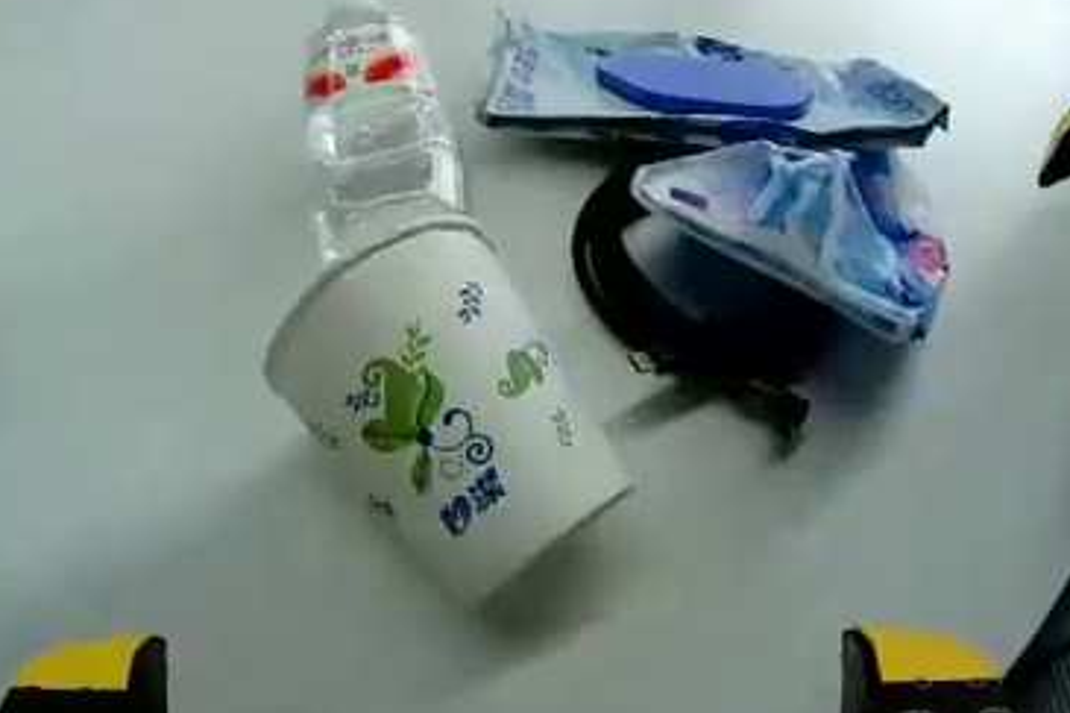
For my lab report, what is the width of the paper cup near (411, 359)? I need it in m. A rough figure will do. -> 0.08 m
